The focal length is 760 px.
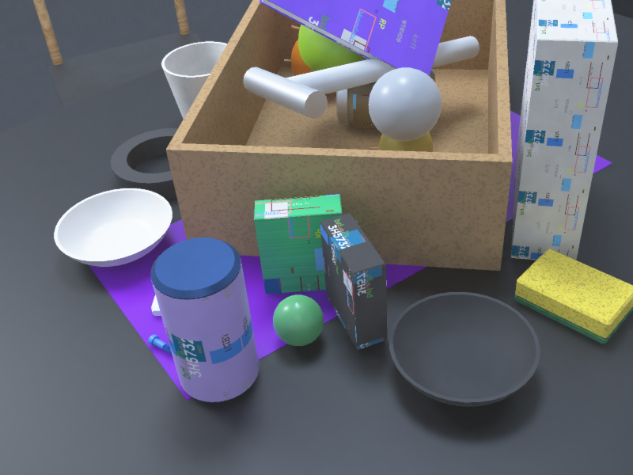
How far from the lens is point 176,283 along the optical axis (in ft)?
1.76

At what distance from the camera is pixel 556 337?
63.6cm

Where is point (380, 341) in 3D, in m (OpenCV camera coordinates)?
(0.054, 0.088, 0.644)

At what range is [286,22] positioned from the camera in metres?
1.00

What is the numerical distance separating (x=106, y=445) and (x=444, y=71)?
651 mm

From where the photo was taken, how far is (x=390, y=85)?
72.6 cm

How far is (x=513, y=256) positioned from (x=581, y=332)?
4.13 inches

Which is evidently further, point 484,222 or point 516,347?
point 484,222

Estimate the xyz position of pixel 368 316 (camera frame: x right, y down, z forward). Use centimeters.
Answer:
(4.2, 6.4, 61.9)

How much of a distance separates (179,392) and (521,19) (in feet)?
2.57

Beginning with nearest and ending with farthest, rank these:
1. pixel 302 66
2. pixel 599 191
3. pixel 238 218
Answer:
pixel 238 218 < pixel 599 191 < pixel 302 66

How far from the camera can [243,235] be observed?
2.392 ft

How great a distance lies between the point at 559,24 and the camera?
59.3cm

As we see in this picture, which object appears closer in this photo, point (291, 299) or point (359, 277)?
point (359, 277)

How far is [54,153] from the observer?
0.92 metres

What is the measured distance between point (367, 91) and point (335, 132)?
0.07 meters

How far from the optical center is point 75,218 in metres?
0.78
